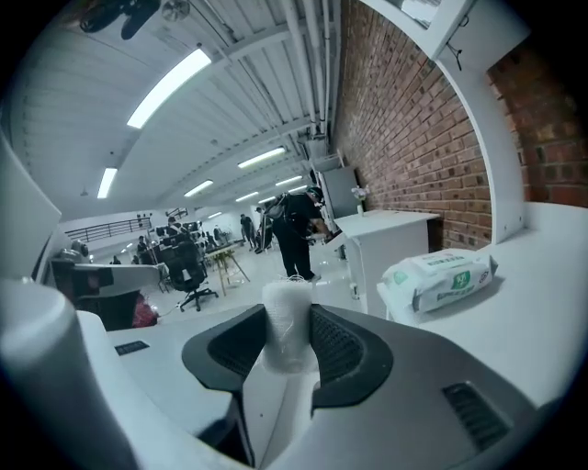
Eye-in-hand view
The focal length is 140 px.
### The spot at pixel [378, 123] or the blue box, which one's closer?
blue box not visible

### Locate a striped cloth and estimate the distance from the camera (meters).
can't see any striped cloth

### Point to a small white wrapped roll, then give the depth in meters.
[287, 302], 0.087 m

